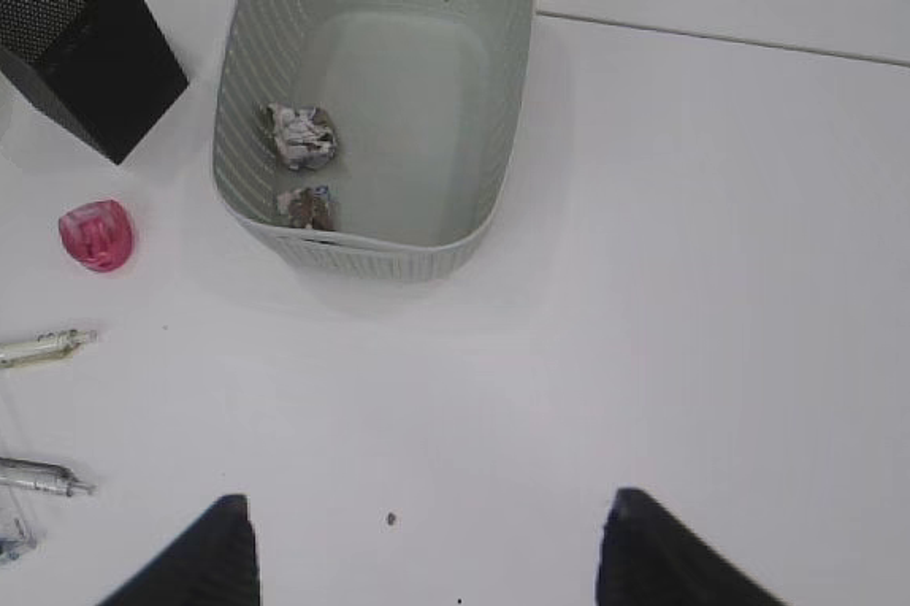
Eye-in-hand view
If the hand sits mid-frame, which side of it, left or right, has more room to spare because of the pen holder located at (91, 62)?
A) left B) right
Answer: B
If you cut the photo in half but wanted to keep the pink sharpener, which half would you keep, left or right?
A) right B) left
Answer: B
